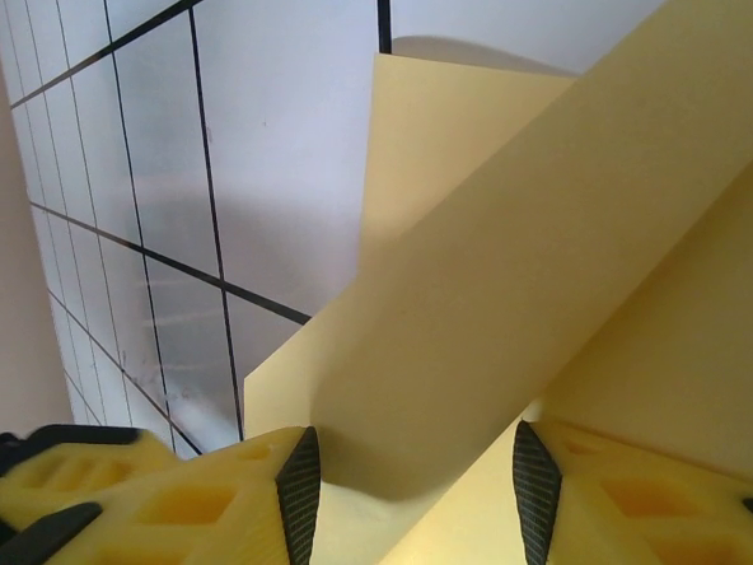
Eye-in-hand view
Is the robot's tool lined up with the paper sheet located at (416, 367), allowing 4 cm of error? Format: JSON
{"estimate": true}
